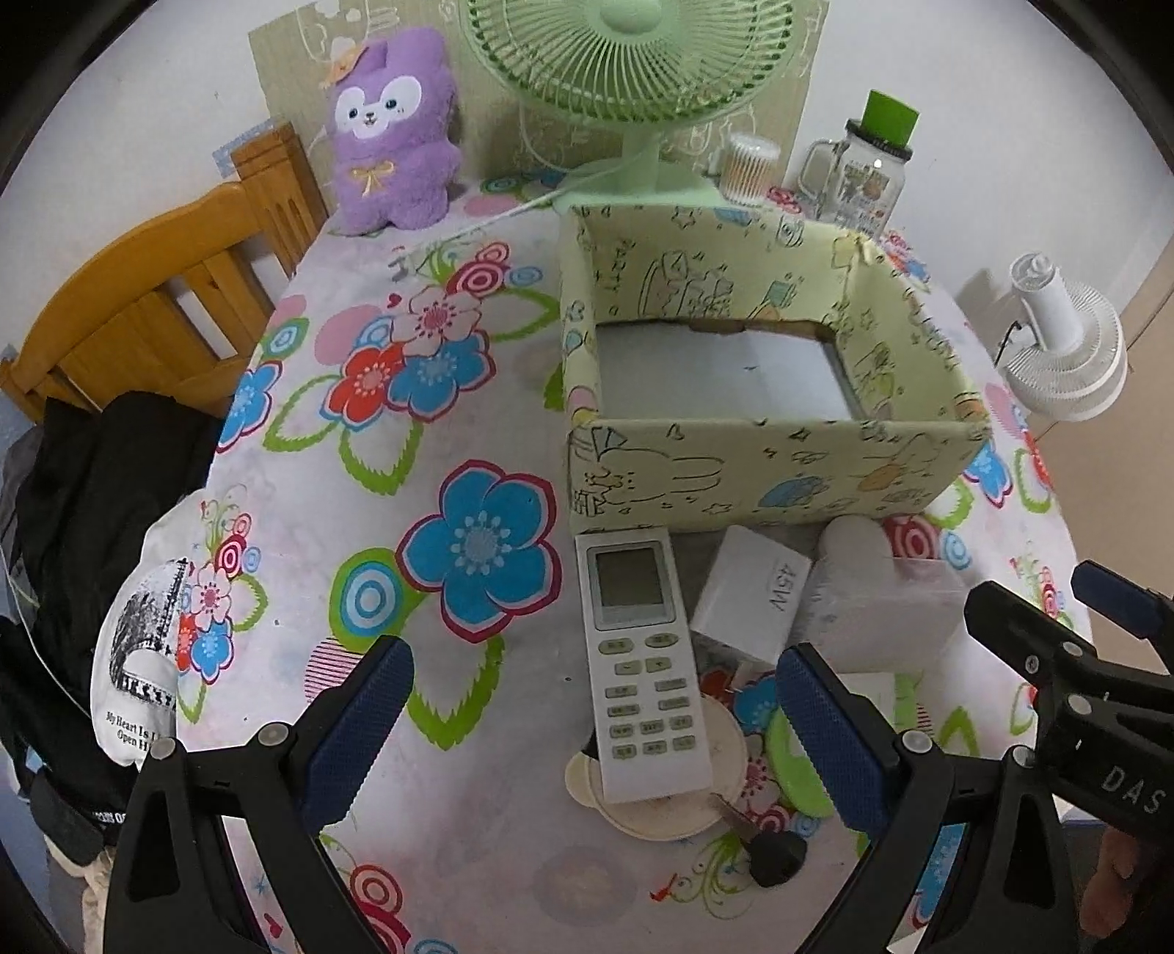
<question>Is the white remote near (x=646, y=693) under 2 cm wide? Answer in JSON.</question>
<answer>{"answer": false}</answer>
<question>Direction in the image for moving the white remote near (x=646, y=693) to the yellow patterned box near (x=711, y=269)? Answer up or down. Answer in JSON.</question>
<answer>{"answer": "up"}</answer>
